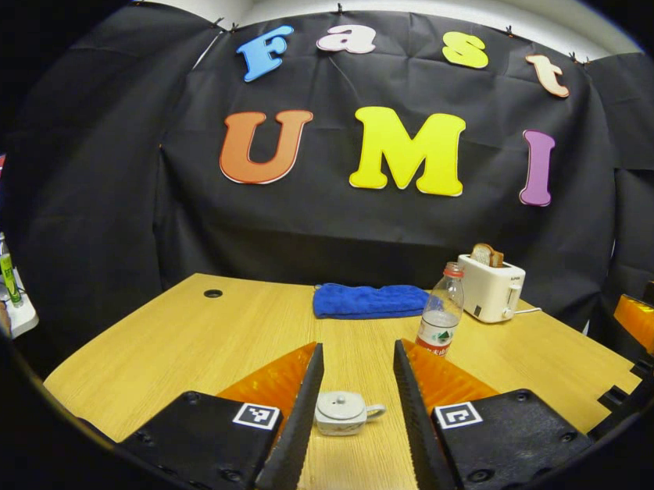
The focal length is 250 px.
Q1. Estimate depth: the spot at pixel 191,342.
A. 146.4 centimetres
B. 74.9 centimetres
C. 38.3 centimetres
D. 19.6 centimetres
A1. C. 38.3 centimetres

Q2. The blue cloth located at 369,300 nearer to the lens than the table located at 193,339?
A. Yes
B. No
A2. B. No

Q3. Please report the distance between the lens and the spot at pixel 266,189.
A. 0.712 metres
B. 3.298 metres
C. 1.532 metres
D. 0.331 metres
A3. A. 0.712 metres

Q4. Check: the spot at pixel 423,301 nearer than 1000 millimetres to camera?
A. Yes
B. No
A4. A. Yes

